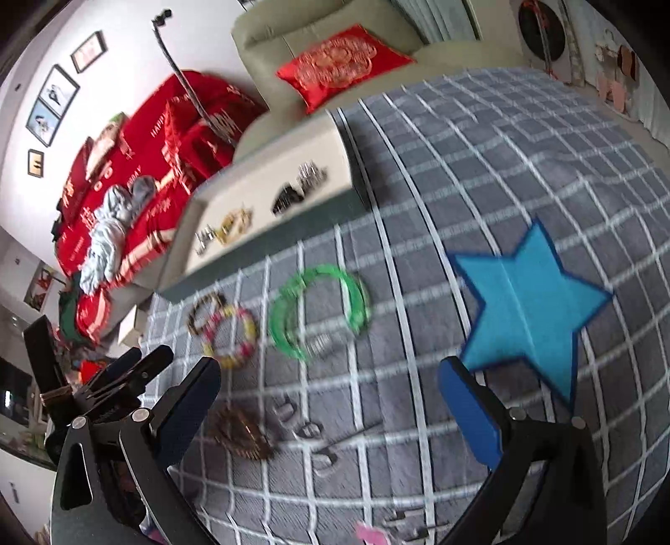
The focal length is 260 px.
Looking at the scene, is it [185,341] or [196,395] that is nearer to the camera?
[196,395]

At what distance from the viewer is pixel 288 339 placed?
20.1cm

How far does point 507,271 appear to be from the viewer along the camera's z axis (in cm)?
14.3

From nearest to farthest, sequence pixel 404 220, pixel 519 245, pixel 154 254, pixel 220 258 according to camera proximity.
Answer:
1. pixel 519 245
2. pixel 404 220
3. pixel 220 258
4. pixel 154 254

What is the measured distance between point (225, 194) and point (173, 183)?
85.4 centimetres

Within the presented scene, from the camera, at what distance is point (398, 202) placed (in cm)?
21.4

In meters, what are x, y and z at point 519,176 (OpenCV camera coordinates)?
(0.169, -0.096, 0.164)

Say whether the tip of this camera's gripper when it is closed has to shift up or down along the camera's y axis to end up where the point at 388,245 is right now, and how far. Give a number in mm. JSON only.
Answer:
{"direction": "up", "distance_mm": 69}

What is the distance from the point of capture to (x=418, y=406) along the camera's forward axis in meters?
0.135

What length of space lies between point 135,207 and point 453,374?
170.5cm

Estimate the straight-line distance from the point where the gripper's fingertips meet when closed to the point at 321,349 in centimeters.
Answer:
5.6

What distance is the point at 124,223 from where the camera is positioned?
1.113m

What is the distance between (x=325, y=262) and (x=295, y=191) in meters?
0.103

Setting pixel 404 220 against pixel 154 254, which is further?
pixel 154 254

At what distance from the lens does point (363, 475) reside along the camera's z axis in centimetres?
12.7

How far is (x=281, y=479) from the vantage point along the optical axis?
0.482ft

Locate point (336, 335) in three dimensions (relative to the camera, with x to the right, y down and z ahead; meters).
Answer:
(0.006, 0.035, 0.185)

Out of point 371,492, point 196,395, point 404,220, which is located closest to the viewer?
point 196,395

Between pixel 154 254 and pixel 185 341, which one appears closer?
pixel 185 341

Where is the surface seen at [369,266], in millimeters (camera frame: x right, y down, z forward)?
(32, -15, 198)

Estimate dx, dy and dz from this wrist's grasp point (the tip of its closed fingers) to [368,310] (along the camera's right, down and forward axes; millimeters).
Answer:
(27, -20, 52)

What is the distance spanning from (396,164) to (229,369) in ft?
0.857

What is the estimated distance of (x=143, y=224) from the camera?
101.9 centimetres

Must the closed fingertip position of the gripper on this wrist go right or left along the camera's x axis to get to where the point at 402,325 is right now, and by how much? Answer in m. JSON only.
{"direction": "right", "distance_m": 0.048}

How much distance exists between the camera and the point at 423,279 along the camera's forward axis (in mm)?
172

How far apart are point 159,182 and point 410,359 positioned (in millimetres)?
1684

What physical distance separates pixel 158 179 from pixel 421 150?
164.2cm
